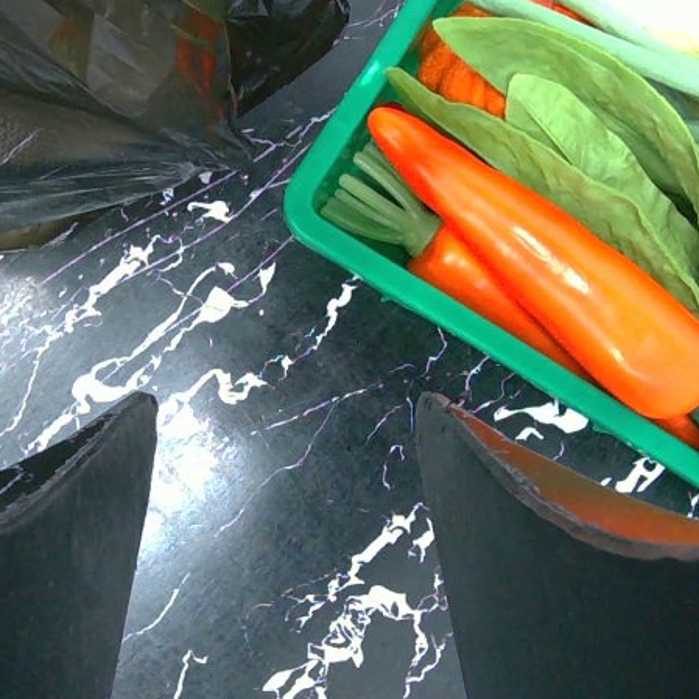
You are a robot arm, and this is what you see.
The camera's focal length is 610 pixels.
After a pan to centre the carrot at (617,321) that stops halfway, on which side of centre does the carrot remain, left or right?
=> right
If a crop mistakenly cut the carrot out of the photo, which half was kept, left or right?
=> left
